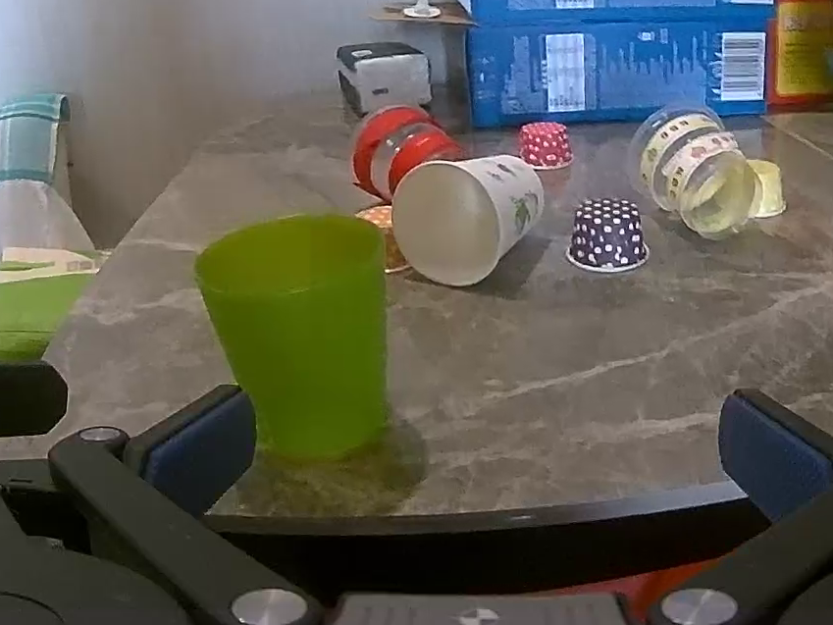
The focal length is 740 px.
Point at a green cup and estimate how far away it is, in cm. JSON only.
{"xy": [292, 293], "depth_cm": 24.2}
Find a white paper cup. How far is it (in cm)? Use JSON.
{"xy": [461, 214], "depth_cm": 39.8}
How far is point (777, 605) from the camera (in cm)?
5.7
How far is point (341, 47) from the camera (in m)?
0.92
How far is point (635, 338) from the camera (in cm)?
34.7
